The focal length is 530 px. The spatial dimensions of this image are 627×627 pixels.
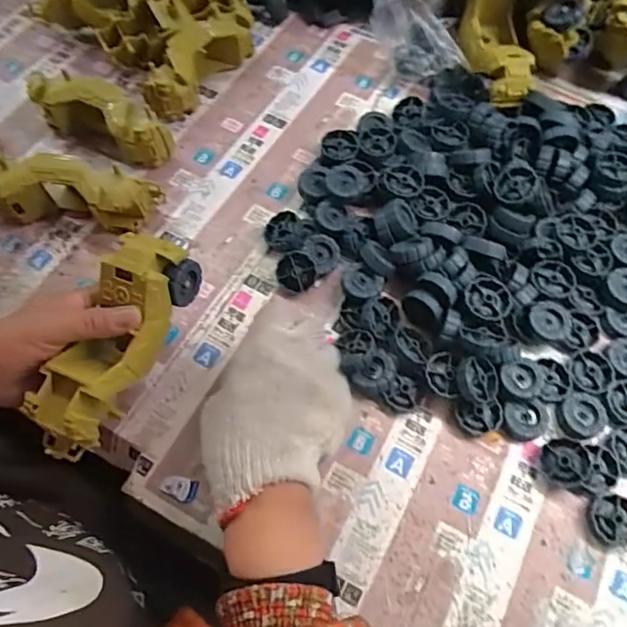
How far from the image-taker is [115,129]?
545mm

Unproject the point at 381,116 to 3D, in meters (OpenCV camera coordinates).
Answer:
(0.078, -0.225, 0.608)

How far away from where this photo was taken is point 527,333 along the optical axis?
1.591 ft

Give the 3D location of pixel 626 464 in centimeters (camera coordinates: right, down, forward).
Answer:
(25.9, 12.5, 44.1)

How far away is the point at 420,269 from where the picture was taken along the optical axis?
1.598 ft

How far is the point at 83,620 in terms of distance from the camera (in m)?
0.291

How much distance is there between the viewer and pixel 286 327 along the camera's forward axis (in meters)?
0.397

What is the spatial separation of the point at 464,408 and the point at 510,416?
3.9 cm

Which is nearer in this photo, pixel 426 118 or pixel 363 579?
pixel 363 579

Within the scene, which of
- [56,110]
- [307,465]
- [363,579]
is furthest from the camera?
[56,110]

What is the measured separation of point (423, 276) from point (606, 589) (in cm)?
28.3

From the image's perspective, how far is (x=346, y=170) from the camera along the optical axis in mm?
534

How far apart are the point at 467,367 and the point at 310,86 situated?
1.322ft

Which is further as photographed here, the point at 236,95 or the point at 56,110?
the point at 236,95

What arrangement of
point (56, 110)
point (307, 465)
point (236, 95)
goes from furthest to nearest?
point (236, 95) → point (56, 110) → point (307, 465)

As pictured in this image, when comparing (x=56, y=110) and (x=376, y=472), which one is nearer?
(x=376, y=472)

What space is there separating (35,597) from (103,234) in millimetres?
344

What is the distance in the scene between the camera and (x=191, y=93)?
60.0 centimetres

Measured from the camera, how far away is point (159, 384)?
465 millimetres

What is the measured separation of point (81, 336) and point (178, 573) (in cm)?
20.4

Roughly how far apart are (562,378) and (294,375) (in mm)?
252

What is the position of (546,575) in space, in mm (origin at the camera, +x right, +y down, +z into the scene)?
(179, 201, 408)

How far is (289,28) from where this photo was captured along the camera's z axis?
70.0cm
